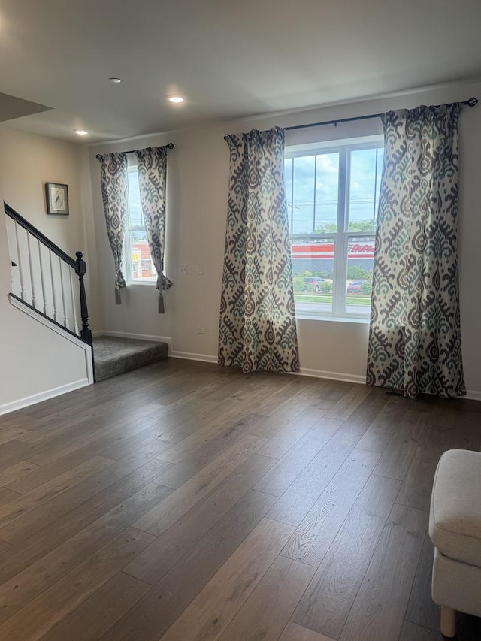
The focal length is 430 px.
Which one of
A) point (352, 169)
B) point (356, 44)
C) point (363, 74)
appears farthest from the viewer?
point (352, 169)

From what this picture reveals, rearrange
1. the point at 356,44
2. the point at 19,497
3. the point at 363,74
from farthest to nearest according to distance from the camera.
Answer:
the point at 363,74
the point at 356,44
the point at 19,497

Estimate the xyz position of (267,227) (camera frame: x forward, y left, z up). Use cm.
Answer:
(453, -28, 99)

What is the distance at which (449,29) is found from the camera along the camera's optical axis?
8.82ft

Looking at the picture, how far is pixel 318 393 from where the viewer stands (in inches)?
161

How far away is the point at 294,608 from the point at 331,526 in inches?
21.7

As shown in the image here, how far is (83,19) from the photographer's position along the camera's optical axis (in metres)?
2.50

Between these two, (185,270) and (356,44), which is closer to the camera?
(356,44)

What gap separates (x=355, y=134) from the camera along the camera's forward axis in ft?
13.5

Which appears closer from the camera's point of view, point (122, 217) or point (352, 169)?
point (352, 169)

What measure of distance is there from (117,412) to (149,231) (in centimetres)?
246

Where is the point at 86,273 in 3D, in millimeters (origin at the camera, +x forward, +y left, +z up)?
(5855, 2106, 639)

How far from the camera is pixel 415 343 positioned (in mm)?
3906

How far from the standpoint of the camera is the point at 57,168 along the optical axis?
5.39 meters

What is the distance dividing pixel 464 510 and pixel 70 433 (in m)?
2.73

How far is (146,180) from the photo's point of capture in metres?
5.19

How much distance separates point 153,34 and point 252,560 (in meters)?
3.02

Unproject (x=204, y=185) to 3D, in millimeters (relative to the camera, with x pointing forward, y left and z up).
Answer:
(4969, 415, 1565)

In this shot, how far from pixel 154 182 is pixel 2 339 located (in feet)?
8.47

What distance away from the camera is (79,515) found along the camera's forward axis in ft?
7.34

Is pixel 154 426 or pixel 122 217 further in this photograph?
pixel 122 217

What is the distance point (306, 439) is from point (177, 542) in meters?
1.36

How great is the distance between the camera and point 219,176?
15.9 feet
